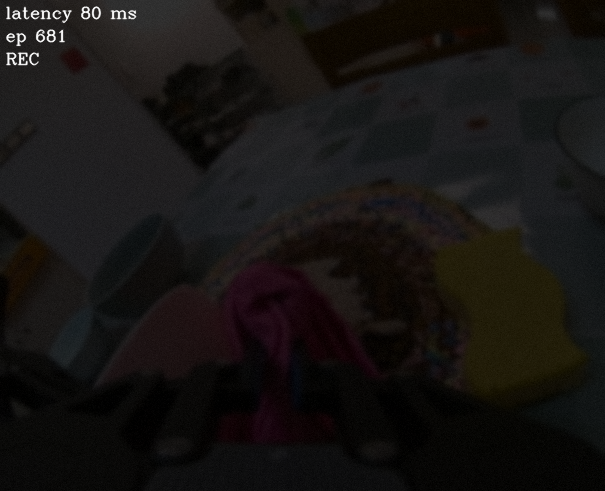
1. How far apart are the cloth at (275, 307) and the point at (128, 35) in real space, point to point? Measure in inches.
133.9 inches
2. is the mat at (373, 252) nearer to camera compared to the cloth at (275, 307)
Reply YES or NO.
NO
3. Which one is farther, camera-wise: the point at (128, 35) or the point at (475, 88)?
the point at (128, 35)
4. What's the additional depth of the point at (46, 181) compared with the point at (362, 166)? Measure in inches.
31.9 inches
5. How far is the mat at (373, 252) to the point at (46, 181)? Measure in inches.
59.7 inches
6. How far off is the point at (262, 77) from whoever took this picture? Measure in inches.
99.0 inches
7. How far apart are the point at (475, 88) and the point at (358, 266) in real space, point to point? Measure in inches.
12.2 inches
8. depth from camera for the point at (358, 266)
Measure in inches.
10.8 inches
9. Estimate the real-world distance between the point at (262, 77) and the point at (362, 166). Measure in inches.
98.0 inches
